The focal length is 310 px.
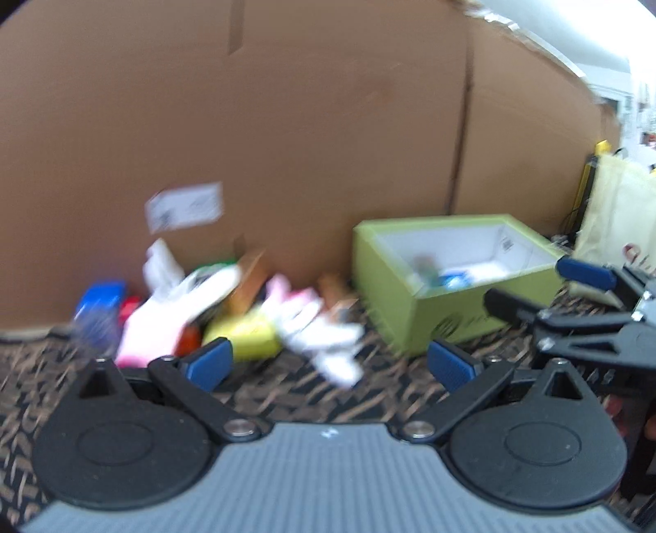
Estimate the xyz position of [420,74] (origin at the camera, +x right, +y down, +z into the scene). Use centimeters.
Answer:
(12.1, -26.0, 34.0)

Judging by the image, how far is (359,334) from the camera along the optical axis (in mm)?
310

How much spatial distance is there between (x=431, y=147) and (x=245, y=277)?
31.4 centimetres

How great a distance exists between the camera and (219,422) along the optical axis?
0.061 m

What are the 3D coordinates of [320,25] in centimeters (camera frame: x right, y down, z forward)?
(-1.1, -27.4, 26.6)

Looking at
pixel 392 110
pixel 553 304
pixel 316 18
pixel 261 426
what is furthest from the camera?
pixel 553 304

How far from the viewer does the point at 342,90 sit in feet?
1.043

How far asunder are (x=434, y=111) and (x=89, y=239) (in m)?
0.483

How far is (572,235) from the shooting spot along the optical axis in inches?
25.59

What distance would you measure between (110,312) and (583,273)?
457 mm

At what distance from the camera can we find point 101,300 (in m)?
0.283

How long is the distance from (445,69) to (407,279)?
0.316 m

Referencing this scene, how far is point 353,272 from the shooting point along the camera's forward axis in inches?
16.52

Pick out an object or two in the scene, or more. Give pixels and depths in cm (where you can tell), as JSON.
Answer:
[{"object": "pale cloth bag", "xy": [615, 213]}, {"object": "lime-green box", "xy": [447, 312], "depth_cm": 29.2}, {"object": "white label", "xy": [185, 207], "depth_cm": 31.5}, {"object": "brown patterned mat", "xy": [287, 394], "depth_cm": 27.0}]

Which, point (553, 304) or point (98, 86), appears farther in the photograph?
point (553, 304)

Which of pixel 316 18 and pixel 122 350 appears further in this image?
pixel 316 18

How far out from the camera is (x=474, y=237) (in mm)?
463

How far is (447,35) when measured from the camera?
32.0 cm
